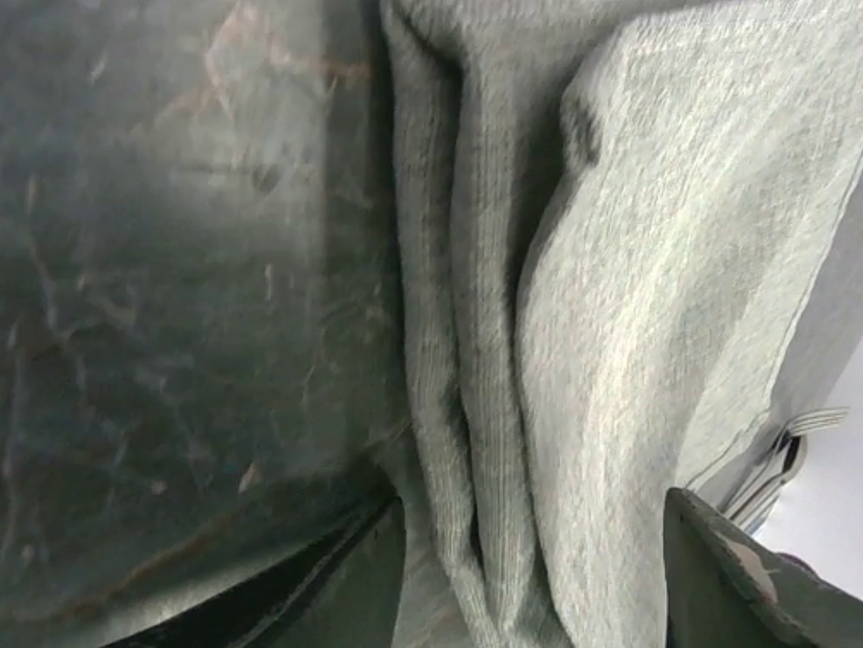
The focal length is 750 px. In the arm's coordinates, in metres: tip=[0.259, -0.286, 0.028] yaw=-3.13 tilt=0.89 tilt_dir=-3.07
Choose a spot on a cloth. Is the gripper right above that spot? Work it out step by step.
Cloth: pixel (634, 135)
Where the gripper would land: (527, 507)
Gap right in the image ≈ 0.038 m
Gap up in the image ≈ 0.061 m
Image right, in the arm's axes = (cos(yaw), sin(yaw)) = (cos(-3.13), sin(-3.13)) = (-1.000, -0.012)
Image up, in the arm's axes = (-sin(yaw), cos(yaw)) = (0.012, -1.000)
Move = gap right × image right + gap up × image up = 0.038 × (-1.000, -0.012) + 0.061 × (0.012, -1.000) = (-0.037, -0.061) m
Goal = tip + move = (0.259, -0.286) + (-0.037, -0.061) = (0.222, -0.347) m
Distance to move = √((-0.037)² + (-0.061)²) = 0.071 m
Lined up (within 0.02 m)? 0.071 ≥ 0.02, so no
